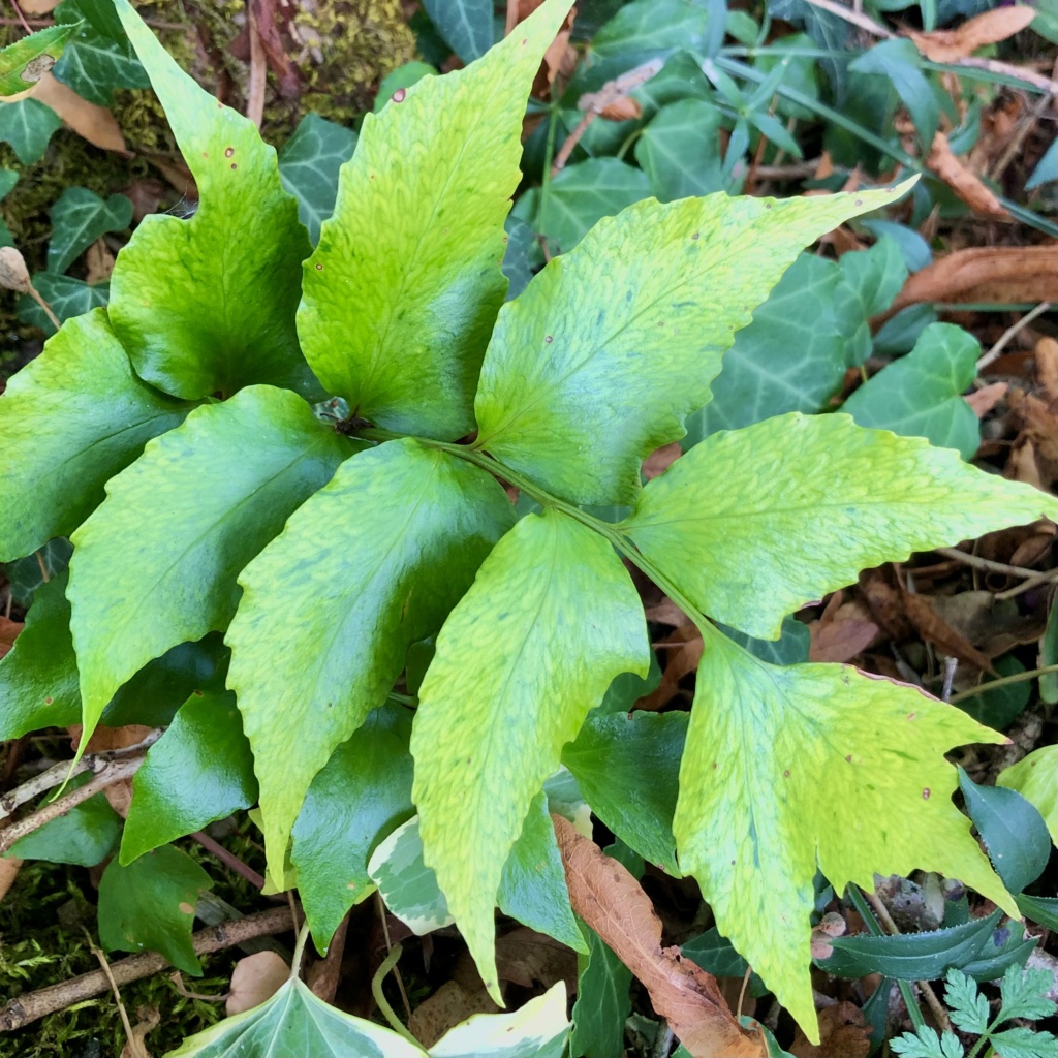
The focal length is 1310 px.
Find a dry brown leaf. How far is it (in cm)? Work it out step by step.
Pixel: (972, 34)
Endpoints: (919, 50), (1034, 12)
Size in the image = sqrt((1034 - 919)^2 + (50 - 12)^2) = 121 px
Actual size: about 3.8 cm
Depth = focal length * actual size / size in the image = 1310 * 3.8 / 121 = 41.1 cm
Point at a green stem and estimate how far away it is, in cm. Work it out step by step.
Pixel: (385, 1002)
Endpoints: (383, 960), (412, 1046)
Size in the image = sqrt((412 - 383)^2 + (1046 - 960)^2) = 91 px
Actual size: about 2.1 cm
Depth = focal length * actual size / size in the image = 1310 * 2.1 / 91 = 30.2 cm
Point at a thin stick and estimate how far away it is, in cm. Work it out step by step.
Pixel: (985, 563)
Endpoints: (933, 549), (1038, 576)
Size in the image = sqrt((1038 - 933)^2 + (576 - 549)^2) = 108 px
Actual size: about 3.2 cm
Depth = focal length * actual size / size in the image = 1310 * 3.2 / 108 = 38.8 cm
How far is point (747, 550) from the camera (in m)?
0.265
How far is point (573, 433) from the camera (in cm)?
27.0
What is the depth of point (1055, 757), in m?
0.332
